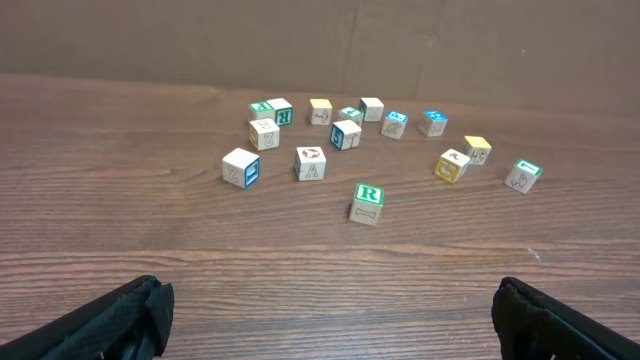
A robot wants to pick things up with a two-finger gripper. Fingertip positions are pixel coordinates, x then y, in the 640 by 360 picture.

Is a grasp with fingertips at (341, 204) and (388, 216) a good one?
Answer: Yes

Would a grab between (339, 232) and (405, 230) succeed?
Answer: No

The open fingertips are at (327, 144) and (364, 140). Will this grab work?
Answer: Yes

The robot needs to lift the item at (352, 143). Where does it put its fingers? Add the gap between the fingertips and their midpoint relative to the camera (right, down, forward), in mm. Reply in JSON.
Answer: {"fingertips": [[323, 136], [365, 144]], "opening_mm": 62, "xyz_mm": [33, -57, 466]}

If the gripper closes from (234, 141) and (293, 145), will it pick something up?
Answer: Yes

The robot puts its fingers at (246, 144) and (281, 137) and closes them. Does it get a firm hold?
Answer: Yes

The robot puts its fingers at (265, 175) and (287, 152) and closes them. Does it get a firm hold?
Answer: No

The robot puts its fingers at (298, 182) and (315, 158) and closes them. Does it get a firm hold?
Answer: Yes

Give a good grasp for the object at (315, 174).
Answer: [[287, 170], [329, 169]]

